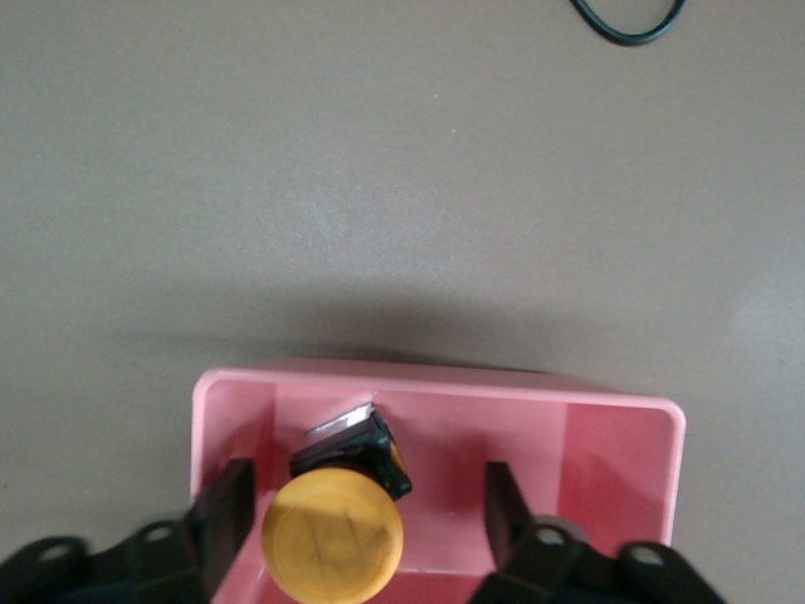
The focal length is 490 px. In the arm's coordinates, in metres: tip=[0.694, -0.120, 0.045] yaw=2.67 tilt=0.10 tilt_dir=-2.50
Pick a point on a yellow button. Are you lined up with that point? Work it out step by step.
Yellow button: pixel (333, 540)
Going straight down, the gripper lands at: (373, 481)
Gap right in the picture ~ -0.011 m
Gap up in the picture ~ -0.002 m
Picture right, in the arm's axes = (cos(yaw), sin(yaw)) = (cos(2.67), sin(2.67)) = (-0.891, 0.454)
Picture up, in the arm's axes = (-sin(yaw), cos(yaw)) = (-0.454, -0.891)
Move = gap right * picture right + gap up * picture up = -0.011 * (-0.891, 0.454) + (-0.002) * (-0.454, -0.891) = (0.011, -0.003) m
New position = tip + move = (0.694, -0.120) + (0.011, -0.003) = (0.705, -0.123) m
Length of the move = sqrt(0.011**2 + (-0.003)**2) = 0.011 m
Lined up (within 0.02 m)? 0.011 < 0.02, so yes
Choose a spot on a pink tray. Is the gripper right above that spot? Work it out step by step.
Pink tray: pixel (616, 441)
Going straight down, the gripper lands at: (373, 481)
Gap right in the picture ~ 0.089 m
Gap up in the picture ~ 0.007 m
Picture right, in the arm's axes = (cos(yaw), sin(yaw)) = (cos(2.67), sin(2.67)) = (-0.891, 0.454)
Picture up, in the arm's axes = (-sin(yaw), cos(yaw)) = (-0.454, -0.891)
Move = gap right * picture right + gap up * picture up = 0.089 * (-0.891, 0.454) + 0.007 * (-0.454, -0.891) = (-0.082, 0.034) m
New position = tip + move = (0.694, -0.120) + (-0.082, 0.034) = (0.612, -0.086) m
Length of the move = sqrt((-0.082)**2 + 0.034**2) = 0.089 m
Lined up (within 0.02 m)? 0.089 >= 0.02, so no
